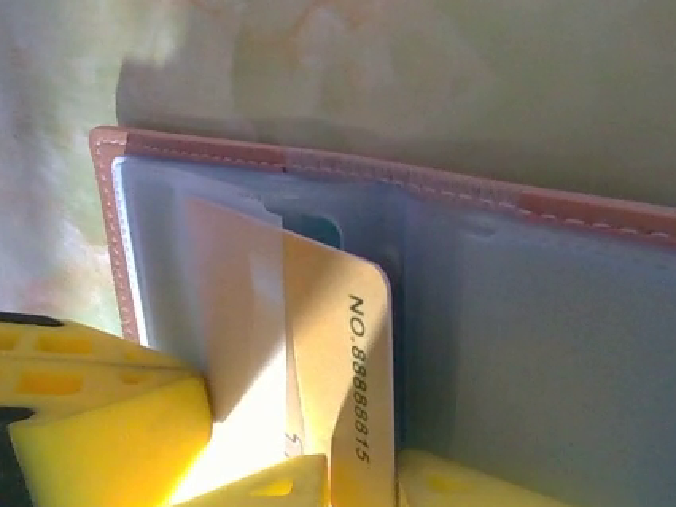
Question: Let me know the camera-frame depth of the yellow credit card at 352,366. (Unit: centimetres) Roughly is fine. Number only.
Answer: 9

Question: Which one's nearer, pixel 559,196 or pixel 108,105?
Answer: pixel 559,196

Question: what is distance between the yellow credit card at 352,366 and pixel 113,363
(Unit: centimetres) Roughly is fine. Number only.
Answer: 5

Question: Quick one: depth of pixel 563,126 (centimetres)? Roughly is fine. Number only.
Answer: 7

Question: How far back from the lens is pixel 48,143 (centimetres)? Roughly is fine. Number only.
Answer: 16

